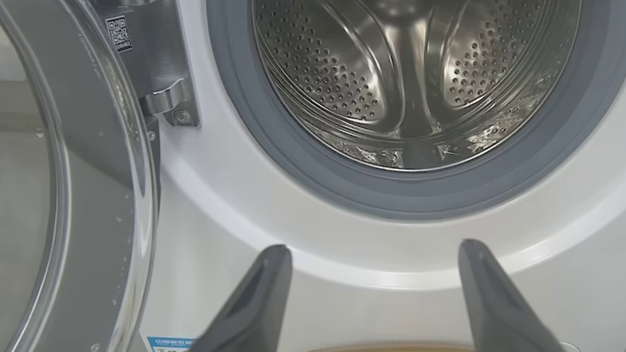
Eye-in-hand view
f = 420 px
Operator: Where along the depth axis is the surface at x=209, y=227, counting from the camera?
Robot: Estimated at 16.0 in.
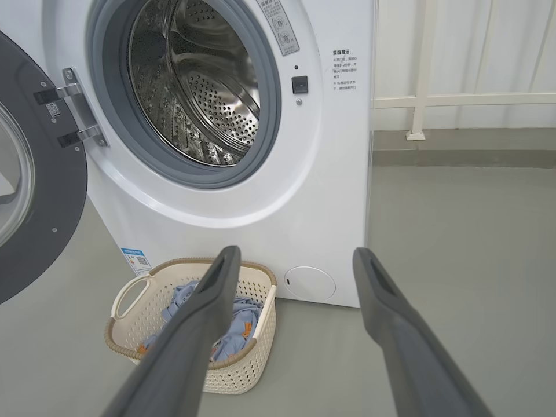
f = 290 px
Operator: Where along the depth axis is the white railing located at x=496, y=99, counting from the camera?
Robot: Estimated at 38.9 in.
